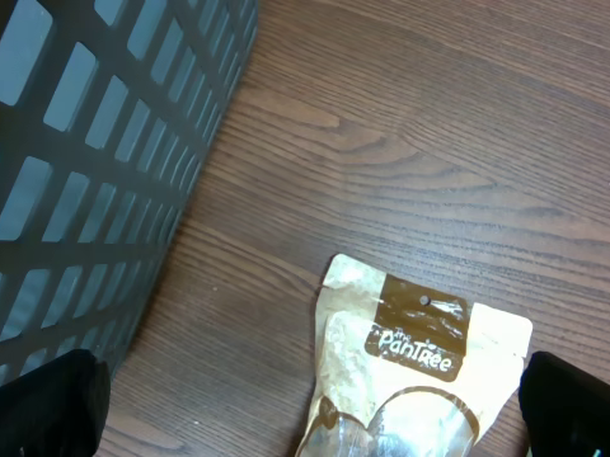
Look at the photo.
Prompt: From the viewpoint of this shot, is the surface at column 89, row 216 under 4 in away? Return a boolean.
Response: false

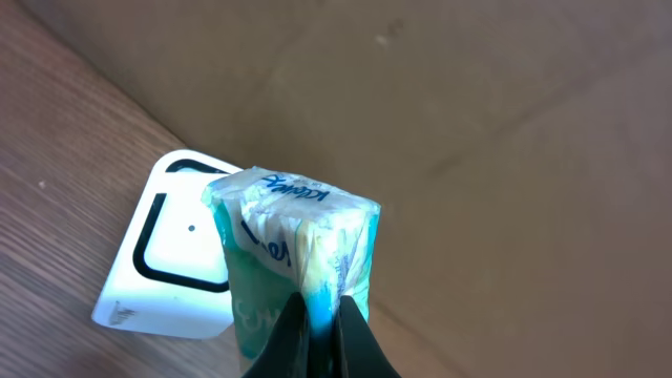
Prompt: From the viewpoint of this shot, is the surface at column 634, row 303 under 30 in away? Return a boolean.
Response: true

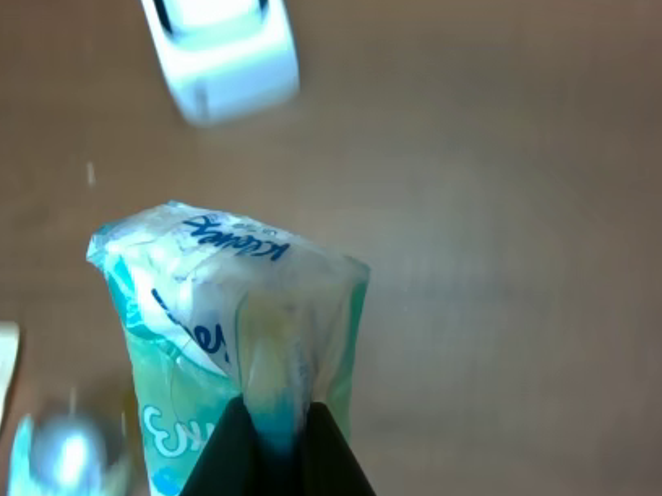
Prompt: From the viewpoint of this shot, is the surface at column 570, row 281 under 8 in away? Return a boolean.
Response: false

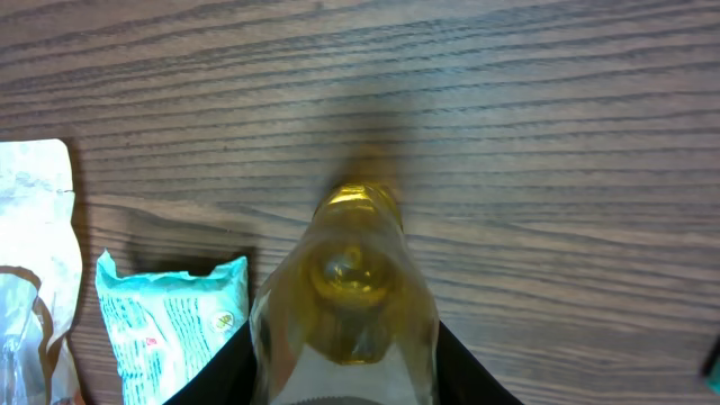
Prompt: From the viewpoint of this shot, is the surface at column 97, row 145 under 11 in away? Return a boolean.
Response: true

